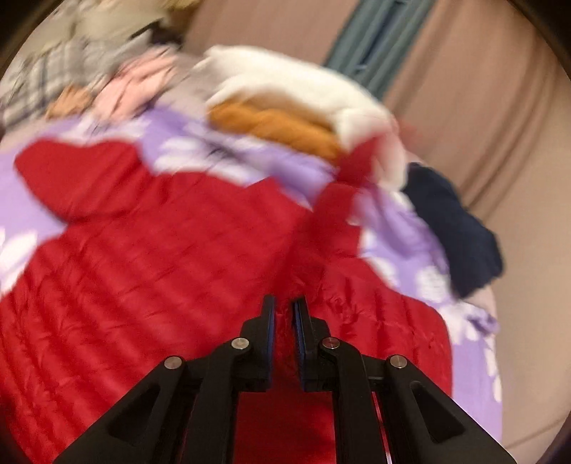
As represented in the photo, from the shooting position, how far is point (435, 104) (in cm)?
70.4

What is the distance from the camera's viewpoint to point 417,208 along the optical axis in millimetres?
373

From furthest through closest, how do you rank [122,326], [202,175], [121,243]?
[202,175], [121,243], [122,326]

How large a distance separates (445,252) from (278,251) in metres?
0.31

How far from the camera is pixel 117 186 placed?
20.6 cm

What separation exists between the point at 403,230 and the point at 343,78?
13.67 inches

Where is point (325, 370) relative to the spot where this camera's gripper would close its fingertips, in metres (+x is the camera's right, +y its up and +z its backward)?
(0.013, -0.008, 0.060)

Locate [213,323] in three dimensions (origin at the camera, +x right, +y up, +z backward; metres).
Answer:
(-0.064, -0.067, -0.177)

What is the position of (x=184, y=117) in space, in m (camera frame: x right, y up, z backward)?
(-0.212, 0.267, -0.368)

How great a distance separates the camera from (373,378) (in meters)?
0.06

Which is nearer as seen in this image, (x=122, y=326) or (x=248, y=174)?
(x=122, y=326)

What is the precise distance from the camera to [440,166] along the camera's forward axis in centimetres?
87.9

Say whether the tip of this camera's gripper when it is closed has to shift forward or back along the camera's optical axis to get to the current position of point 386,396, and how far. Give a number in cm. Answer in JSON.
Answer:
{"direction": "back", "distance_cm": 7.3}

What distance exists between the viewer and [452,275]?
320 millimetres

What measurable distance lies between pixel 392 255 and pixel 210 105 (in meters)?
0.43

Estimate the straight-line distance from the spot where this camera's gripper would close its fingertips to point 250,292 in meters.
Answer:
0.09

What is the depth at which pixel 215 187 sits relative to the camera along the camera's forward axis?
0.28 m

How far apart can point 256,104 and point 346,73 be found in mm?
772

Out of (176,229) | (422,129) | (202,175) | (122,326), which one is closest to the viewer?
(122,326)

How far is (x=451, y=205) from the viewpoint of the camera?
356 mm

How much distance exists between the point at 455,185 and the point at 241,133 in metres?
1.13

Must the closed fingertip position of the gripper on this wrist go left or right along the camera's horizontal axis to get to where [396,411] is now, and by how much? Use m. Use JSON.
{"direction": "right", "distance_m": 0.033}

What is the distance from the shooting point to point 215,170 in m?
0.35

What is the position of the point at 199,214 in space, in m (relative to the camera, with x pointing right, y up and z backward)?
(-0.103, 0.037, -0.246)

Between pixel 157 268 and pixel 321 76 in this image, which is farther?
pixel 321 76

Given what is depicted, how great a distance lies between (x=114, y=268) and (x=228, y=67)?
395 mm

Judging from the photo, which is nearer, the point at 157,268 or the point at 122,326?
the point at 122,326
